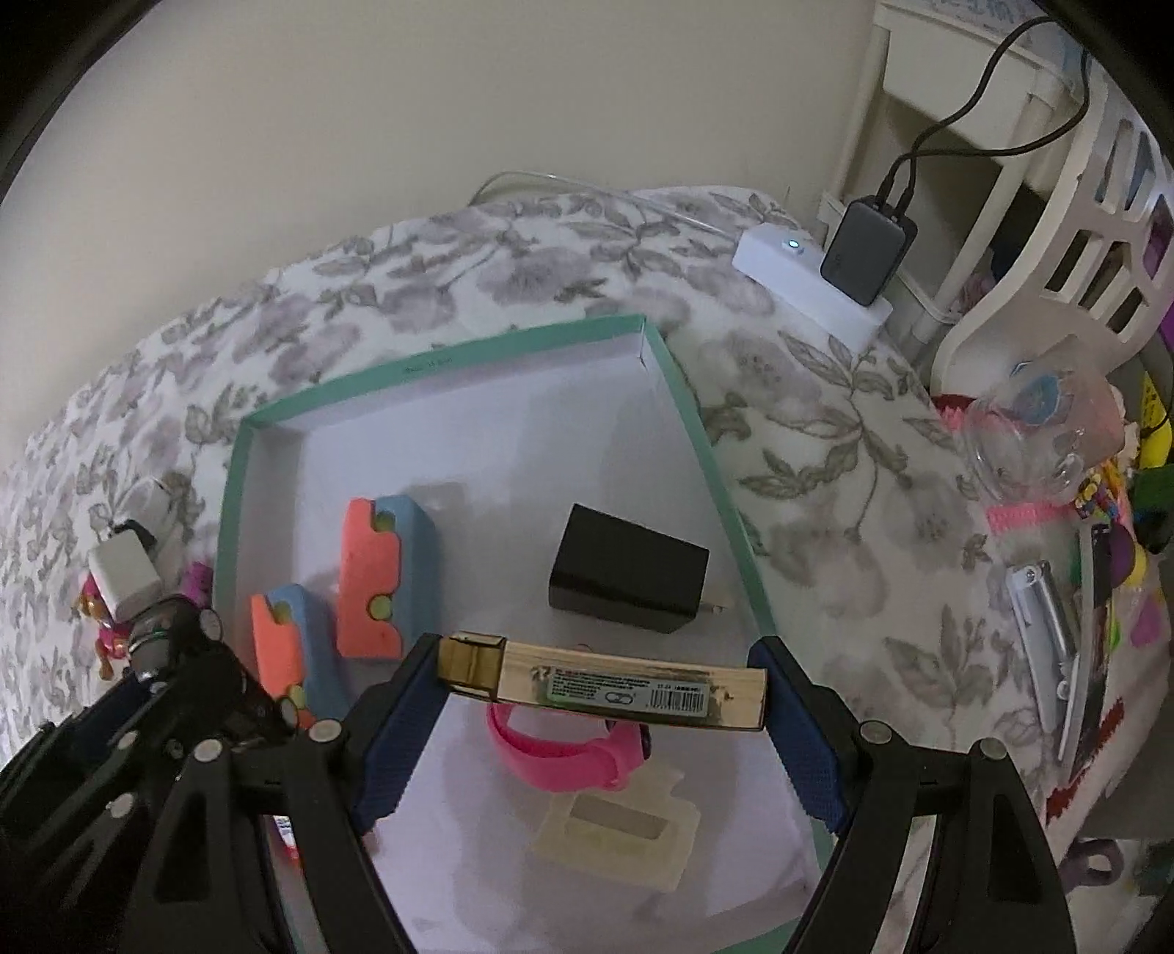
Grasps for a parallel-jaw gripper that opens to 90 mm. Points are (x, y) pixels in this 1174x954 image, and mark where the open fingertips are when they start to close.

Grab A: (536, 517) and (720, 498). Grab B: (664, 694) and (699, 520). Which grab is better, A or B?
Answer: B

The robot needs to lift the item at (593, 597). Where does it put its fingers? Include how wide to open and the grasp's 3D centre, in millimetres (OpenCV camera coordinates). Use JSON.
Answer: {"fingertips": [[521, 594], [719, 577]], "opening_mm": 80, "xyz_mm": [11, 27, 177]}

